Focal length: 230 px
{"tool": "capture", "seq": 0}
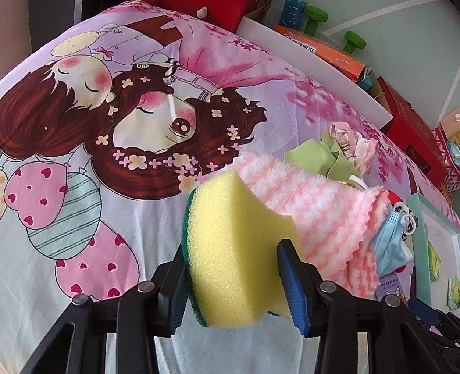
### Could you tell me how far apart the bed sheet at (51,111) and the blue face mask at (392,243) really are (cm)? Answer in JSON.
{"result_cm": 36.8}

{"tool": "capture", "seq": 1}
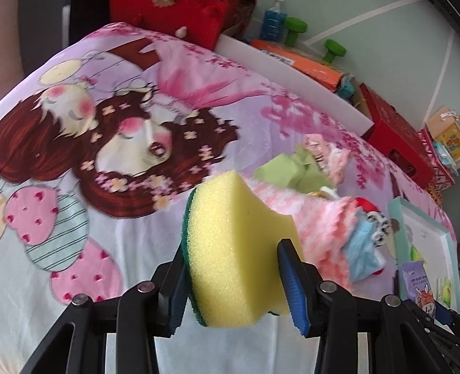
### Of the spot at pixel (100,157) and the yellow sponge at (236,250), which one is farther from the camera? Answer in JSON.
{"result": "spot at pixel (100,157)"}

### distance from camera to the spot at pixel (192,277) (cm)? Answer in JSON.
{"result_cm": 9.1}

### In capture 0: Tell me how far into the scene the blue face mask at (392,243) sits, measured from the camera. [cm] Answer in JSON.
{"result_cm": 18.3}

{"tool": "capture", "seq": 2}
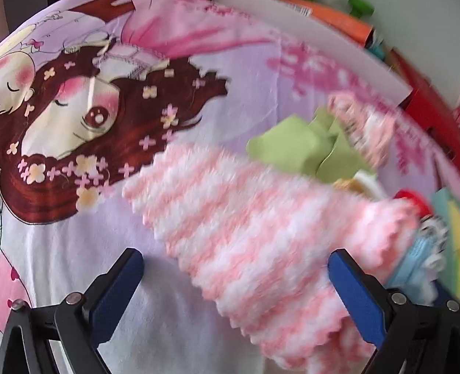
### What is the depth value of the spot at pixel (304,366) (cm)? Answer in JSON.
{"result_cm": 9.4}

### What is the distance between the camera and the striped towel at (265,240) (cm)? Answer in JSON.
{"result_cm": 11.3}

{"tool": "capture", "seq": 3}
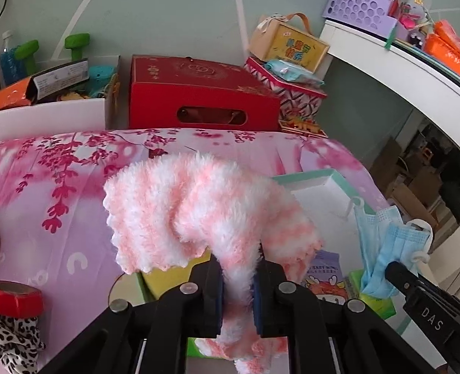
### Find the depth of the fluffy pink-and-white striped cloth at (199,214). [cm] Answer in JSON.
{"result_cm": 11.6}

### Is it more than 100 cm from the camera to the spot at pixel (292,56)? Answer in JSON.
{"result": false}

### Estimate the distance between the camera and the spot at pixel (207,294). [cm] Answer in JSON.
{"result_cm": 7.6}

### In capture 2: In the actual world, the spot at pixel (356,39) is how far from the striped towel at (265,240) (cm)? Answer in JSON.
{"result_cm": 37.5}

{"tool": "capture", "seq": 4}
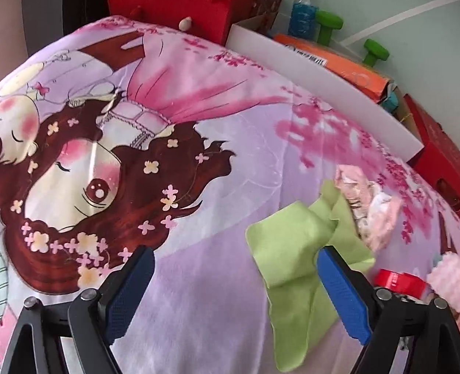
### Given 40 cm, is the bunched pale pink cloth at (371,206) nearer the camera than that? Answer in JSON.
{"result": true}

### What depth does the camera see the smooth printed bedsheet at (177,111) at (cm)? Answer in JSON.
{"result_cm": 21.3}

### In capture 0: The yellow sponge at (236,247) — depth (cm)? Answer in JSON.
{"result_cm": 8.8}

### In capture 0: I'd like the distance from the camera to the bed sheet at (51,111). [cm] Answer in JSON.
{"result_cm": 16.3}

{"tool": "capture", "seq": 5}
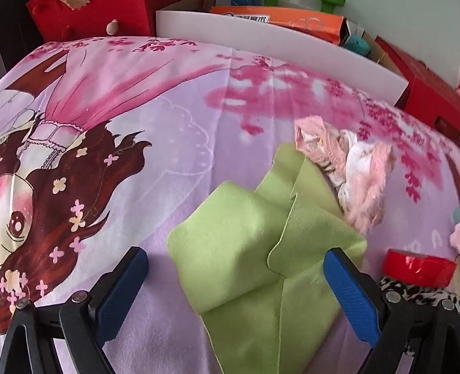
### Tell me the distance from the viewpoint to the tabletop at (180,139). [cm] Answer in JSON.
{"result_cm": 16.0}

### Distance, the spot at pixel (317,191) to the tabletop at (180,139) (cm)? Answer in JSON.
{"result_cm": 10.2}

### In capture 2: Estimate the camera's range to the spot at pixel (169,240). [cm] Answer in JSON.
{"result_cm": 11.8}

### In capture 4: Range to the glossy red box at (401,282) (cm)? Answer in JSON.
{"result_cm": 14.3}

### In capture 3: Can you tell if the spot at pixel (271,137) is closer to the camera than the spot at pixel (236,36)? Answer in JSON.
{"result": true}

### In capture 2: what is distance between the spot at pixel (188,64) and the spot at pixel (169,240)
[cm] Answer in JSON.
{"result_cm": 16.3}

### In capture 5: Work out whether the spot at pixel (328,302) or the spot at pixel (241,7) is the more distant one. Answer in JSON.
{"result": "spot at pixel (241,7)"}

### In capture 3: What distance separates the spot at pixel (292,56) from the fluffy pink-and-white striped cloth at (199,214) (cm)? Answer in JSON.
{"result_cm": 64.2}

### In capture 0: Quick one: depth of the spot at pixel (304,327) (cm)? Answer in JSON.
{"result_cm": 6.2}

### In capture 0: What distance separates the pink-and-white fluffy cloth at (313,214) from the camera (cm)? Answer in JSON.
{"result_cm": 19.0}

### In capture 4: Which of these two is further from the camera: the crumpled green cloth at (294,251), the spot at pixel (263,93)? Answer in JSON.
{"result": "spot at pixel (263,93)"}

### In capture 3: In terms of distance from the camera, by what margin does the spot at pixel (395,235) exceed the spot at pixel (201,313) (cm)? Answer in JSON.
{"result_cm": 9.2}

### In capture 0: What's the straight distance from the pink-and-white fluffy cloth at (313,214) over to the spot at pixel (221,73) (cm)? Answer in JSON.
{"result_cm": 22.5}

